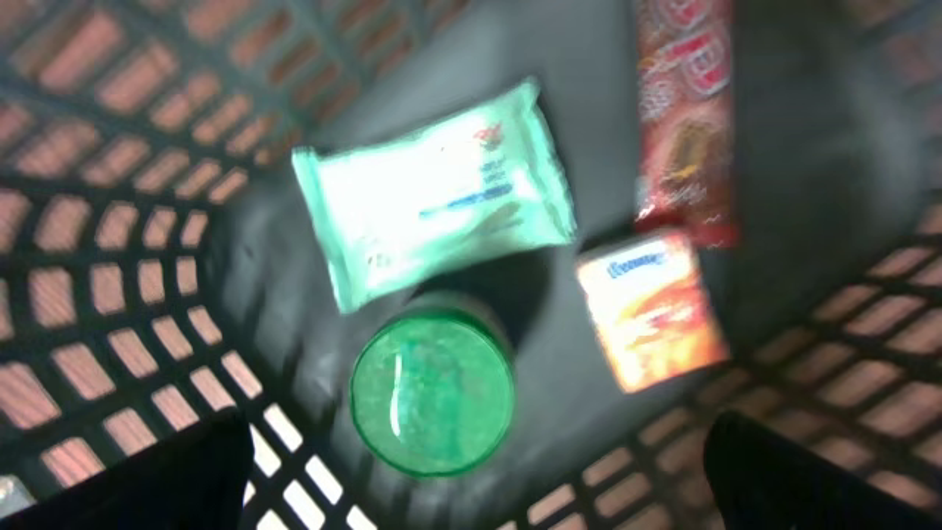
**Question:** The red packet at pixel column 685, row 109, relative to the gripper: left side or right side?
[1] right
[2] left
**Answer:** 1

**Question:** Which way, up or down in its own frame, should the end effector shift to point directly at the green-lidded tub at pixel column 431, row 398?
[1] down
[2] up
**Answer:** 1

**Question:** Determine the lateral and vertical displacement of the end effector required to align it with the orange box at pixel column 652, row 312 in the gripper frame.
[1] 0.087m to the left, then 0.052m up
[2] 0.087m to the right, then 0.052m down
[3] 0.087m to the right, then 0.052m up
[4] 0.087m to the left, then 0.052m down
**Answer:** 2

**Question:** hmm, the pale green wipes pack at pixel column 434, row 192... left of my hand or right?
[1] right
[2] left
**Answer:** 2

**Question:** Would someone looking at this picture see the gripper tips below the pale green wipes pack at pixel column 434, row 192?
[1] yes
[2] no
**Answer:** 1

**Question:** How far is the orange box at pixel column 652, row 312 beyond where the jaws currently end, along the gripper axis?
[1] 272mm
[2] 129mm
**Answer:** 2

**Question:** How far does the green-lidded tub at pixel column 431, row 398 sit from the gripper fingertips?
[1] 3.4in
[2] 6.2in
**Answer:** 1

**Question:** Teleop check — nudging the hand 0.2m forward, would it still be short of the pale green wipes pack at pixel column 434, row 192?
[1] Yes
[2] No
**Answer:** 2

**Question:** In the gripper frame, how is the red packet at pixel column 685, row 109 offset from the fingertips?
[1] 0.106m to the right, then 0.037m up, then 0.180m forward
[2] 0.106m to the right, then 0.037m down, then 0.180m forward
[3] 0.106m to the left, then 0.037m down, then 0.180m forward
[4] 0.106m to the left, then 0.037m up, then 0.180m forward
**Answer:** 1

